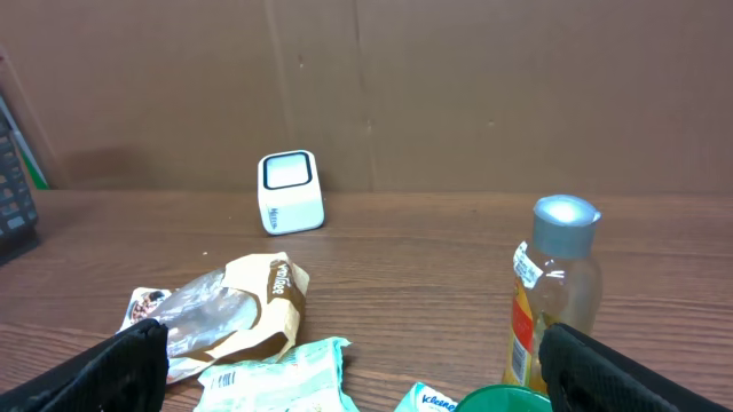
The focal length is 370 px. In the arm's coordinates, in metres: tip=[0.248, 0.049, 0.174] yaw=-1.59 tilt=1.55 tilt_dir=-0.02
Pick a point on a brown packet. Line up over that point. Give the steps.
Brown packet: pixel (263, 275)
Spot straight below the gripper: below the picture
Error right in the picture ≈ -0.113 m
Error up in the picture ≈ 0.228 m
Picture right, in the arm's axes = (cos(yaw), sin(yaw)) = (cos(-1.59), sin(-1.59)) = (-0.019, -1.000)
Picture up, in the arm's axes = (-sin(yaw), cos(yaw)) = (1.000, -0.019)
Move = error right × picture right + error up × picture up = -0.113 × (-0.019, -1.000) + 0.228 × (1.000, -0.019) = (0.230, 0.109) m
Goal = tip + move = (0.248, 0.049) + (0.230, 0.109) = (0.478, 0.158) m
Distance to move = √(0.230² + 0.109²) = 0.255 m
Lined up to begin with (within 0.02 m)? 0.255 ≥ 0.02, so no
